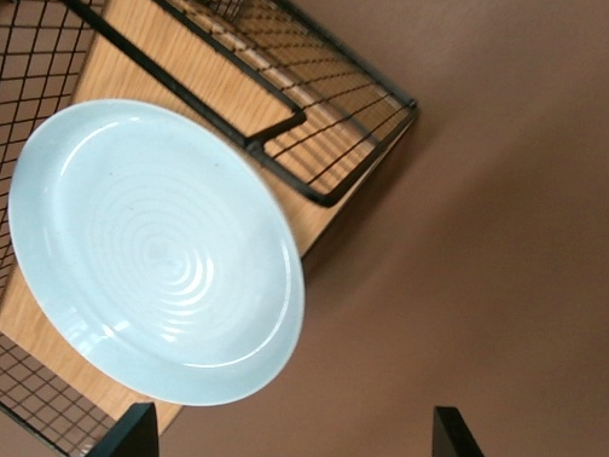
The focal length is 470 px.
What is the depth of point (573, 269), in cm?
37.6
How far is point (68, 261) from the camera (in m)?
0.263
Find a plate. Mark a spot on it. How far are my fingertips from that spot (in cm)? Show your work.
Where the fingertips would meet: pixel (299, 416), depth ≈ 16.4 cm
Plate: pixel (154, 244), depth ≈ 25.0 cm
Forward = object depth - fingertip depth = 25.0 - 16.4 = 8.6 cm
Right of the fingertips ≈ -8.4 cm
Down from the fingertips ≈ -6.0 cm
Straight-line distance = √(forward² + right² + down²) = √(8.6² + (-8.4)² + (-6.0)²) = 13.4 cm
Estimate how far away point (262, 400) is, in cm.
52.9
